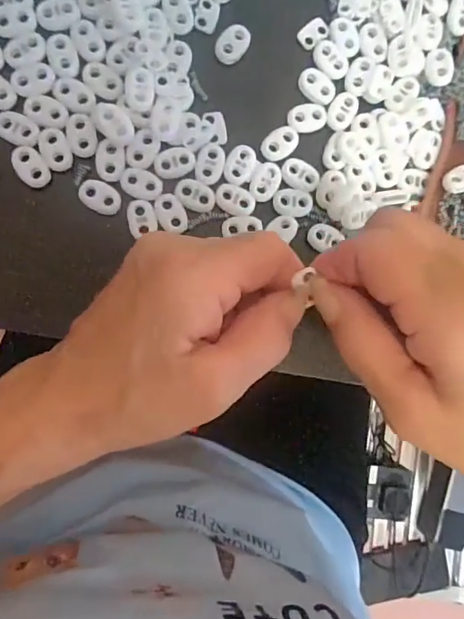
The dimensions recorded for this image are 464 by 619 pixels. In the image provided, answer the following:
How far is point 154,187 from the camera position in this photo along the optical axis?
0.826 ft

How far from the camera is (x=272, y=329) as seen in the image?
7.05 inches

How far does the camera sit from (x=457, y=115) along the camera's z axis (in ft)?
0.893

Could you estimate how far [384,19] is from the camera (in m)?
0.267

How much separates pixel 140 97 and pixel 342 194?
120 millimetres

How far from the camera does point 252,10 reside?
268 millimetres

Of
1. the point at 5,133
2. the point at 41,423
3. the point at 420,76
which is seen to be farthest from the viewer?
the point at 420,76

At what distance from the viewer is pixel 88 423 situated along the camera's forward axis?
0.554 ft

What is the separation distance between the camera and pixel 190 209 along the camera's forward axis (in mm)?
255

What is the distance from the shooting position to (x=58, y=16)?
9.69 inches

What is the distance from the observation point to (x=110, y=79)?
0.249 meters

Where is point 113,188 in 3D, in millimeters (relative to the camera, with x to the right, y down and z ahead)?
(-63, -64, 249)

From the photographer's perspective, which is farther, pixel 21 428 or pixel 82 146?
pixel 82 146

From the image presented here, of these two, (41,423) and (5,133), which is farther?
(5,133)

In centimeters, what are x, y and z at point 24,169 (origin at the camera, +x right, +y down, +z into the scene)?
(-10.8, -7.2, 24.2)

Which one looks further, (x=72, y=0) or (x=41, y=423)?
(x=72, y=0)

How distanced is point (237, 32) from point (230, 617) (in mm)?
299

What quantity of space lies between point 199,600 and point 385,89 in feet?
0.945

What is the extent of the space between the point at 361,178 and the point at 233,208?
7.6 centimetres

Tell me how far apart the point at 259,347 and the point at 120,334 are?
0.169 ft

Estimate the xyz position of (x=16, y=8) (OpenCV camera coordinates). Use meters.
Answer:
(-0.112, -0.156, 0.242)

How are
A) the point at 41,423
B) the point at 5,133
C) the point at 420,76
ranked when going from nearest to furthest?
the point at 41,423
the point at 5,133
the point at 420,76

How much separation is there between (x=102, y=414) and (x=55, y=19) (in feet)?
0.694
